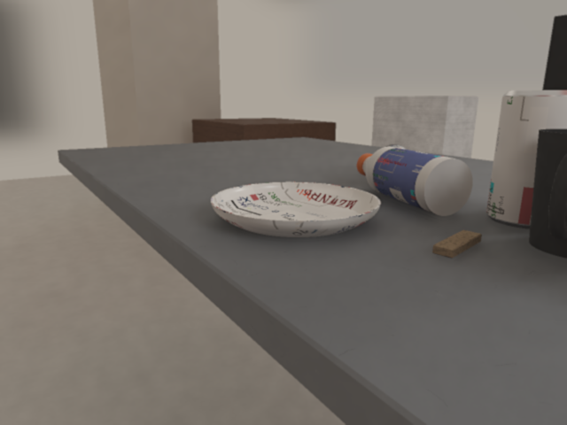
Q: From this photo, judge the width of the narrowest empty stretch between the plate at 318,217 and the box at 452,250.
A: 6.1 cm
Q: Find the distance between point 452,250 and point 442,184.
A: 12.4 cm
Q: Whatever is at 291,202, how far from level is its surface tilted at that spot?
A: 2°
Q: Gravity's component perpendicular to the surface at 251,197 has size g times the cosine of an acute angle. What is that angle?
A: 38°
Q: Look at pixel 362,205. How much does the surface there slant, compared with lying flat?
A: 40°
